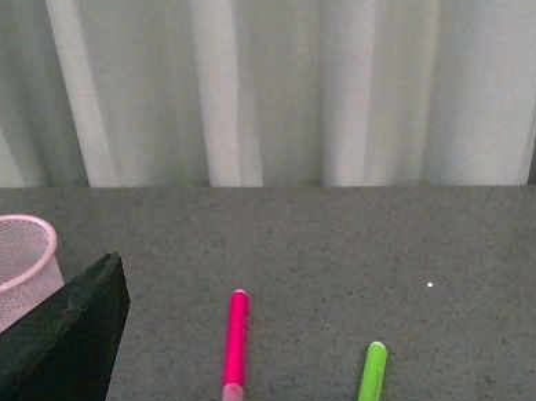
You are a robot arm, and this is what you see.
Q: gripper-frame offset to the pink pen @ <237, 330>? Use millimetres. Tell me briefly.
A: Shift 57 mm left, 275 mm down and 232 mm forward.
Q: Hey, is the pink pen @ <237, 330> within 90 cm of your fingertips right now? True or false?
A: true
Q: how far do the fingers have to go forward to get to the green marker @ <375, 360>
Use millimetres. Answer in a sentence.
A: To be level with the green marker @ <375, 360>, the gripper must still advance 204 mm.
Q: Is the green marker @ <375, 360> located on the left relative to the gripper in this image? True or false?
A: false
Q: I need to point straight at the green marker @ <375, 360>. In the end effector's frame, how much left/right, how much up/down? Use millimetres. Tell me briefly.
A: You'd move 50 mm right and 276 mm down.
